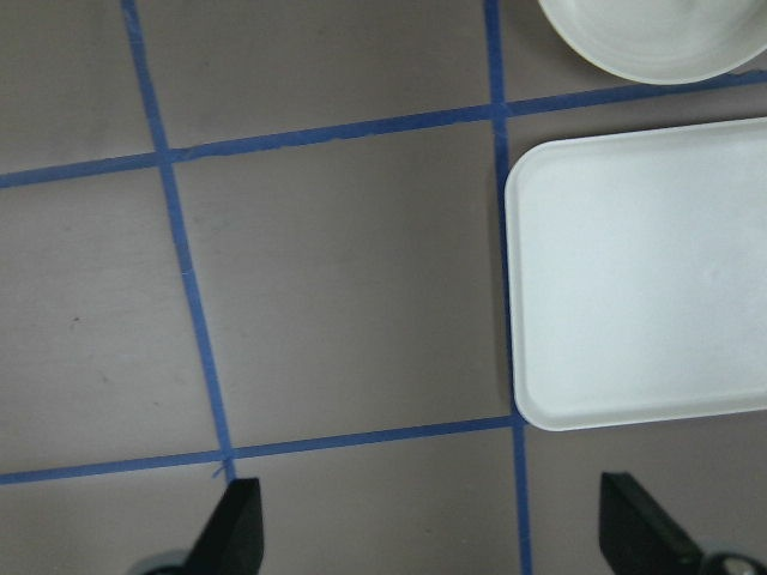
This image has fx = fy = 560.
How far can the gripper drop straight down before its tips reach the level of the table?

around 10.5 inches

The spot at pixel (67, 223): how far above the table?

around 0.0 inches

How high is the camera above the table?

around 16.0 inches

